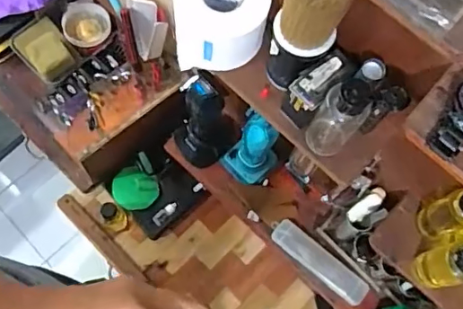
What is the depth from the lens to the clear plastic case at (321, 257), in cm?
76.8
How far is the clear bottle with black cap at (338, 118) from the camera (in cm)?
48.0
